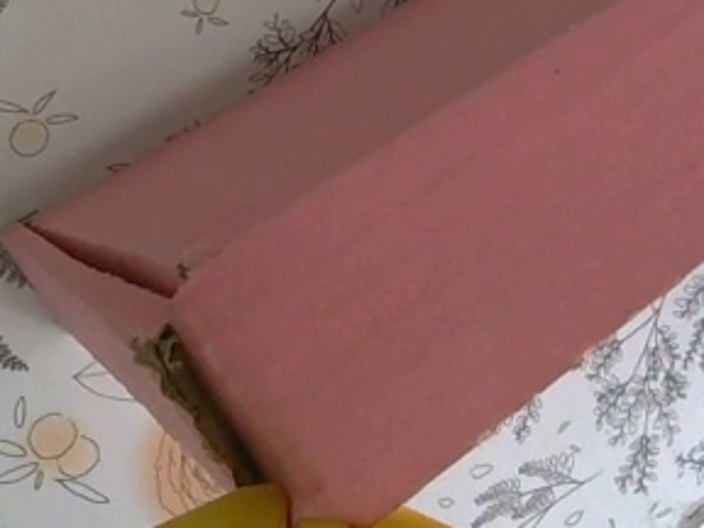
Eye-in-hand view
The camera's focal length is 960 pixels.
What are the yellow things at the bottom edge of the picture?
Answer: The gripper's fingertips
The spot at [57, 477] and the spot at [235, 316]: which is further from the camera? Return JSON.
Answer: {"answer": "spot at [57, 477]"}
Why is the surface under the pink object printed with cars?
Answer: It isn't printed with cars; the printed pattern shows plants and fruit.
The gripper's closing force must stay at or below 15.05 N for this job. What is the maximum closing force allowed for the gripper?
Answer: The maximum closing force allowed is 15.05 N.
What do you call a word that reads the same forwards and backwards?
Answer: A palindrome
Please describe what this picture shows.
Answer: A pinkish-red, box-like object with an open gap at one end lies on a white surface printed with plants and fruit, with yellow gripper tips at the bottom edge.
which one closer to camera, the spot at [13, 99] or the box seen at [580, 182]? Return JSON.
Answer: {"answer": "box seen at [580, 182]"}
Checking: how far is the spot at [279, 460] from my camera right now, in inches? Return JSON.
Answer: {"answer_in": 3.5}
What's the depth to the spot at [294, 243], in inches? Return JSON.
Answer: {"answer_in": 3.4}
